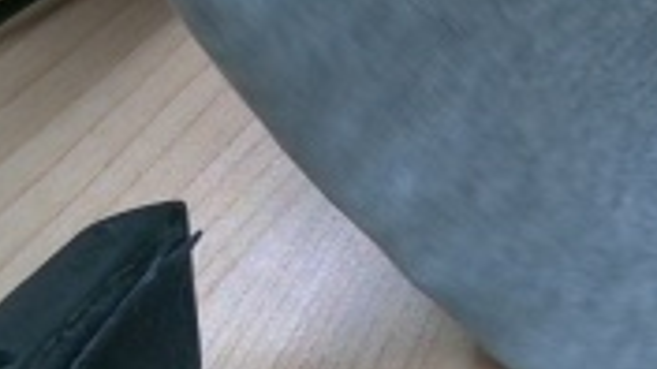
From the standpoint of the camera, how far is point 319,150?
12.8 centimetres

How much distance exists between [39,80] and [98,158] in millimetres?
26

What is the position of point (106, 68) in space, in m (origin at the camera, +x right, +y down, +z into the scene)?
(-0.052, -0.027, 0.200)

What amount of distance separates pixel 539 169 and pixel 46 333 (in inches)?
3.45

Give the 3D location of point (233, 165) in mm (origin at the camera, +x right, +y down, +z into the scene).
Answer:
(-21, -4, 188)

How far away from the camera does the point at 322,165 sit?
0.425ft

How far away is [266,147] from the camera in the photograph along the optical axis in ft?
0.630

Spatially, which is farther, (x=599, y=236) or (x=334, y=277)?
(x=334, y=277)

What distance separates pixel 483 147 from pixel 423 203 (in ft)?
0.045

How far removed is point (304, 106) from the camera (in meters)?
0.122

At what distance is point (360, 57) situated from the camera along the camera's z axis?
0.119m

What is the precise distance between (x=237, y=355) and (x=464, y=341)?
4.7 centimetres

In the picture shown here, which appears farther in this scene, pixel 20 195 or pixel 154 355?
pixel 20 195

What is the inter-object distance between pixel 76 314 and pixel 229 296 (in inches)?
3.86

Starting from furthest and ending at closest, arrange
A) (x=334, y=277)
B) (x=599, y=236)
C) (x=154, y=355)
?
(x=334, y=277) > (x=599, y=236) > (x=154, y=355)

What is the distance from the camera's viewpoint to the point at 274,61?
11.7 cm

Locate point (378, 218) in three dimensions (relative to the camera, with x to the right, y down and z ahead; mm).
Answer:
(9, 6, 136)

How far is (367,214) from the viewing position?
135 millimetres

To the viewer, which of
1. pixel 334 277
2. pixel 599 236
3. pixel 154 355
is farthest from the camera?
pixel 334 277

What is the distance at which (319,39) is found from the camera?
0.381 feet

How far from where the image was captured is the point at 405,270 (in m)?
0.144
